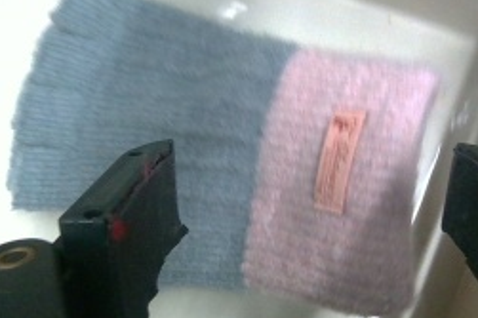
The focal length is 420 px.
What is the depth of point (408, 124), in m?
0.131
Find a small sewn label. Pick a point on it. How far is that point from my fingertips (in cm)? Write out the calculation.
Where the fingertips would meet: at (309, 183), depth ≈ 11.4 cm
Small sewn label: at (345, 126), depth ≈ 13.3 cm
Forward = object depth - fingertip depth = 13.3 - 11.4 = 1.9 cm
Right of the fingertips ≈ 1.3 cm
Down from the fingertips ≈ -1.7 cm
Distance = sqrt(forward^2 + right^2 + down^2) = sqrt(1.9^2 + 1.3^2 + (-1.7)^2) = 2.9 cm
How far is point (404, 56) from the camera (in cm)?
17.4
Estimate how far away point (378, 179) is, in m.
0.130
